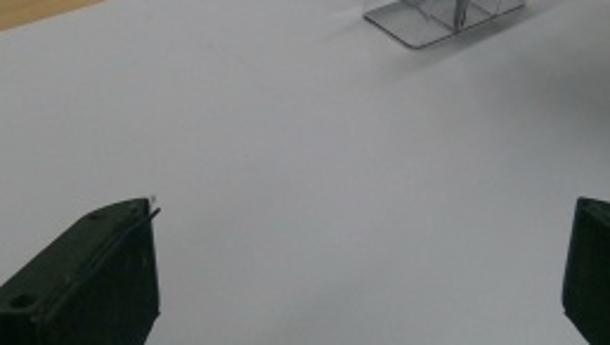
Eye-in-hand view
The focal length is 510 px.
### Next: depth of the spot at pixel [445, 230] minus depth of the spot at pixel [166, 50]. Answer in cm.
-9.9 centimeters.

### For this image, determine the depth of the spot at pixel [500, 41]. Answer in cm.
36.9 centimeters.

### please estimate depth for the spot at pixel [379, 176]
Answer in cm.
27.0 centimeters.

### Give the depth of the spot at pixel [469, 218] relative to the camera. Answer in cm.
25.1 centimeters.

